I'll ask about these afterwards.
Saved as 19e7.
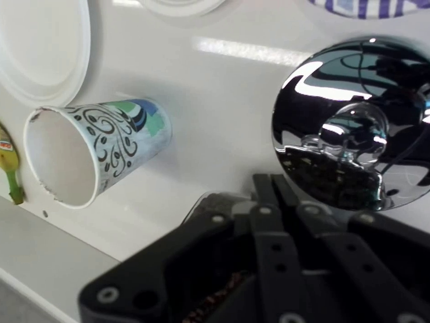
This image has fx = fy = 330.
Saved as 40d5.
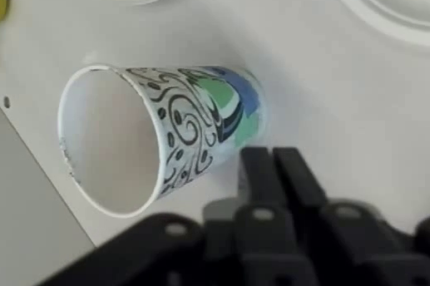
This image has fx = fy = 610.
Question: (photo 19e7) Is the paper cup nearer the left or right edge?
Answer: left

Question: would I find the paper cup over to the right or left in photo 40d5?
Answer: left

